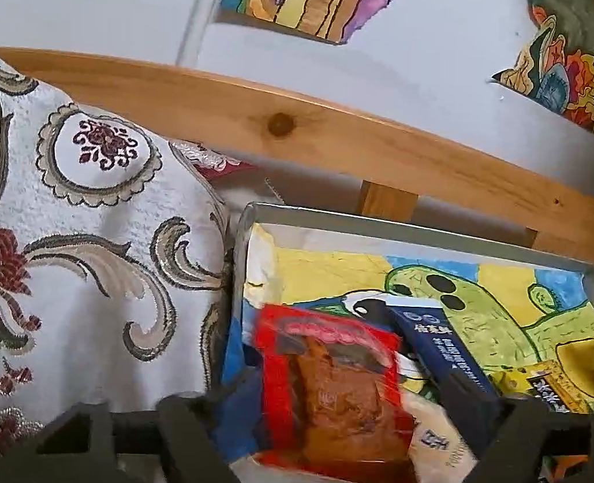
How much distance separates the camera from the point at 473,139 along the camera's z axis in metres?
0.429

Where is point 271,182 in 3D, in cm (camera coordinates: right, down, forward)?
(-2.1, -4.6, 34.1)

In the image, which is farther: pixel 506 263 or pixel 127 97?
pixel 506 263

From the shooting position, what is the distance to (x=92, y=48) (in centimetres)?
34.7

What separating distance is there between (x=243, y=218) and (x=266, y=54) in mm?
178

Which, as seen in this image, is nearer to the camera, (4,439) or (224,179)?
(4,439)

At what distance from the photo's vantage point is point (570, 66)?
0.420 metres

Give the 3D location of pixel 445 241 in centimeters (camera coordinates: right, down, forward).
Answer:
(12.7, -0.1, 35.7)

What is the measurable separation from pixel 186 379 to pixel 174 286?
0.045 meters

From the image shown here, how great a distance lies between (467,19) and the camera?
39.1 centimetres

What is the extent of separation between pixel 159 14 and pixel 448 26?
0.939ft

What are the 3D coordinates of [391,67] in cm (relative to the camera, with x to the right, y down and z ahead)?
(8.8, -17.4, 39.6)

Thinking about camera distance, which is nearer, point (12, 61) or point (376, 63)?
point (12, 61)

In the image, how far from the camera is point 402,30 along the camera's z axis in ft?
1.268

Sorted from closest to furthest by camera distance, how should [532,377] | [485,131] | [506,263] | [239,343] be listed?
[239,343] < [532,377] < [506,263] < [485,131]

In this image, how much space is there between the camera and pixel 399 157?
35.3 centimetres

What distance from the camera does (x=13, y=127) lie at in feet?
0.538

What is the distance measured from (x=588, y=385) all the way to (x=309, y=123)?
0.292 m

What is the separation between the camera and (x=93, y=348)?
13.4 cm

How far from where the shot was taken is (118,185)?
19.3 cm

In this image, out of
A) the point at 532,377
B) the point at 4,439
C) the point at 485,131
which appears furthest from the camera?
the point at 485,131

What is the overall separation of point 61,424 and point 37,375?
0.041m

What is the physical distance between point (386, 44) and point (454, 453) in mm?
368
